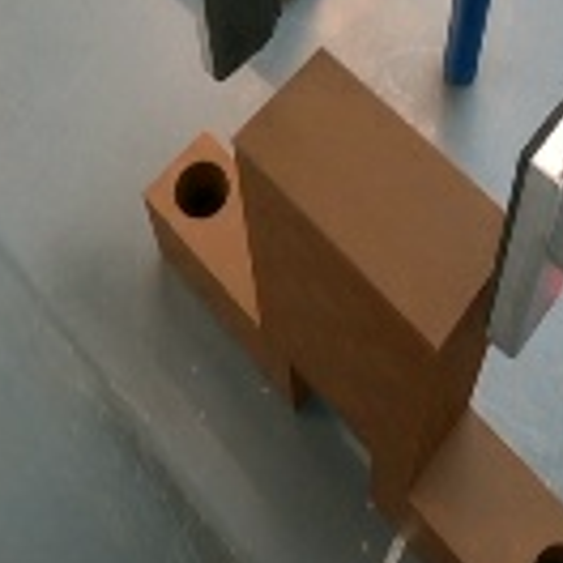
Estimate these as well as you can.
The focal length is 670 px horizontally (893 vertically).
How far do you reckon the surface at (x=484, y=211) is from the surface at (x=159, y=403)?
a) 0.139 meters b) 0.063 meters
a) 0.139 meters
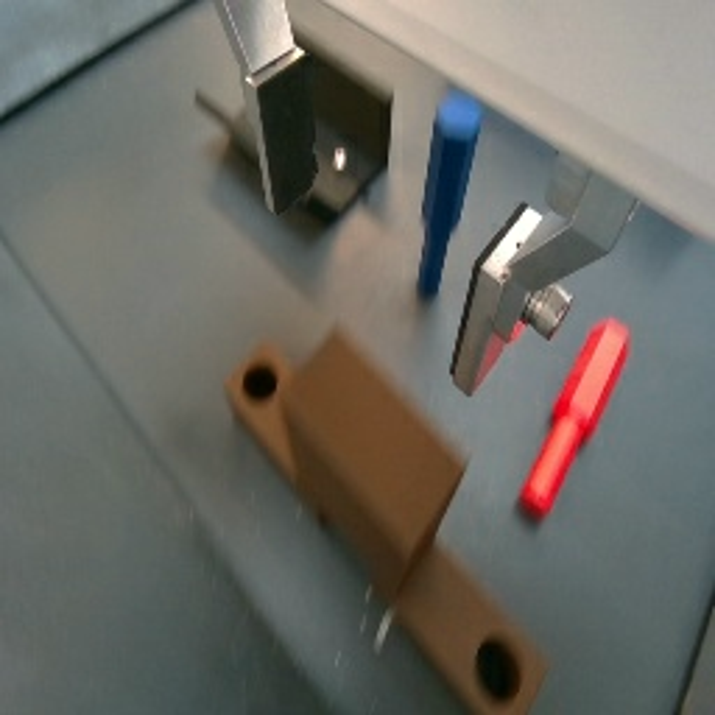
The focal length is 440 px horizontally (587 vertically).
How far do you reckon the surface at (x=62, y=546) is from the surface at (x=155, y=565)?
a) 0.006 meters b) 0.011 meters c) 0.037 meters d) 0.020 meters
c) 0.037 meters
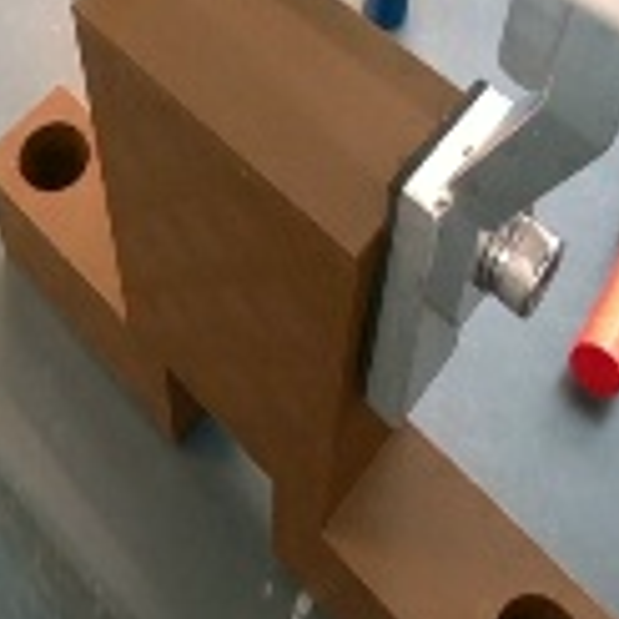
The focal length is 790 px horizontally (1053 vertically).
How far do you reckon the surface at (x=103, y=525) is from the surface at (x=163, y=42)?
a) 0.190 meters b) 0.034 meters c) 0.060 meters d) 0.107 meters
d) 0.107 meters
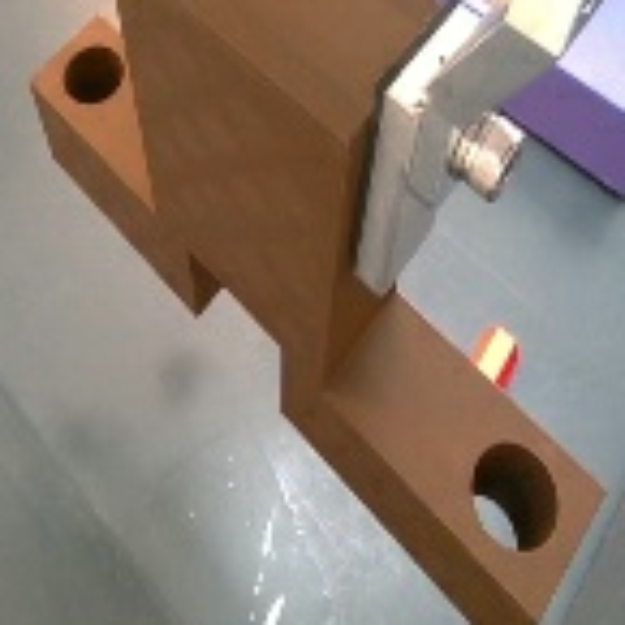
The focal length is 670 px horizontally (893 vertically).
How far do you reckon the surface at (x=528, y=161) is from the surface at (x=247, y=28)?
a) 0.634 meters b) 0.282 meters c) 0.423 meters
c) 0.423 meters
